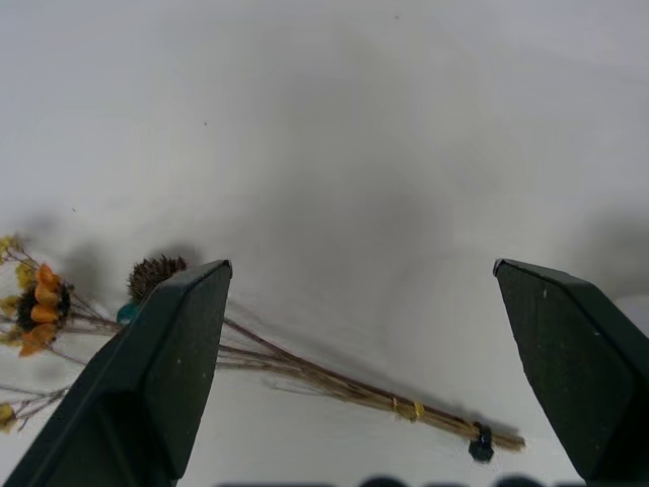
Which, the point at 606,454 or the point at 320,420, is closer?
the point at 606,454

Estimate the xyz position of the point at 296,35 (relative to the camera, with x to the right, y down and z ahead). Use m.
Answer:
(-0.014, -0.110, 0.206)

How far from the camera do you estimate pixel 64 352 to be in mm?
176

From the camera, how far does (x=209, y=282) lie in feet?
0.291

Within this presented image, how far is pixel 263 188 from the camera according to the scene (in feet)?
0.631

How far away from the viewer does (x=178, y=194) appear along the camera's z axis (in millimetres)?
190

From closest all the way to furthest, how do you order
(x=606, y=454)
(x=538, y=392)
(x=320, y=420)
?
(x=606, y=454)
(x=538, y=392)
(x=320, y=420)

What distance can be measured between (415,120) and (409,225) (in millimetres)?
55

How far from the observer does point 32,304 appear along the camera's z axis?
17.6 cm

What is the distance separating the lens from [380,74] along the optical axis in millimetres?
204

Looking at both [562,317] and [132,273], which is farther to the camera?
[132,273]

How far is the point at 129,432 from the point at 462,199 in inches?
6.76

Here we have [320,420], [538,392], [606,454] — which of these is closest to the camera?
[606,454]

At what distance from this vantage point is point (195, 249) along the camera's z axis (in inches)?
7.34

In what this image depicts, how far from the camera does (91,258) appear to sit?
0.601 ft

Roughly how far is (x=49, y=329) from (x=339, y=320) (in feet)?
0.425

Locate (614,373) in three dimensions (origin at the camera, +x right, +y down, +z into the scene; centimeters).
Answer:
(4.6, 2.0, 6.3)

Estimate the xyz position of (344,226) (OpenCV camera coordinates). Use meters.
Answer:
(0.010, -0.009, 0.191)

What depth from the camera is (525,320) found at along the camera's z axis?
0.297 ft

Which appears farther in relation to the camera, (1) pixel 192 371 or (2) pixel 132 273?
(2) pixel 132 273

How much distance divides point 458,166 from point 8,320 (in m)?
0.220

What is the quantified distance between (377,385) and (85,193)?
6.42 inches
